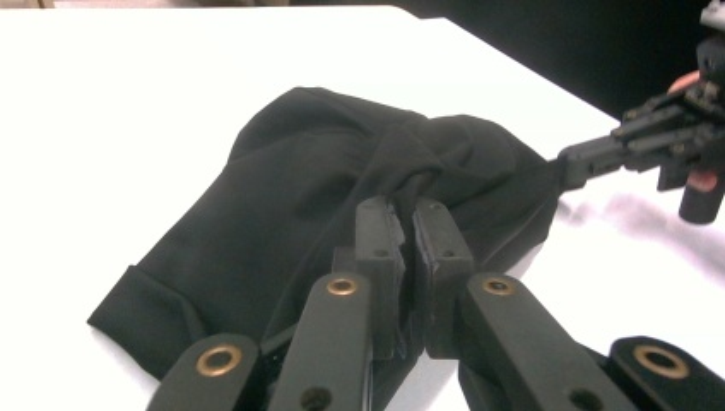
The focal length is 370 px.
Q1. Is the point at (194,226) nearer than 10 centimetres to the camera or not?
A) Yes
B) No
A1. B) No

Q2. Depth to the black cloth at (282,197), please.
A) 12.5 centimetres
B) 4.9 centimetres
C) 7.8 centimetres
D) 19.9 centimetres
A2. D) 19.9 centimetres

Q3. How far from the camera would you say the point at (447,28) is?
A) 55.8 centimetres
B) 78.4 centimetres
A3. A) 55.8 centimetres

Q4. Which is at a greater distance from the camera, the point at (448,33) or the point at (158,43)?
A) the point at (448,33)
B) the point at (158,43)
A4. A) the point at (448,33)

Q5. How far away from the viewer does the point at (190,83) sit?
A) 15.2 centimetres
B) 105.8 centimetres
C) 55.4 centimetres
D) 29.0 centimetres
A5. D) 29.0 centimetres

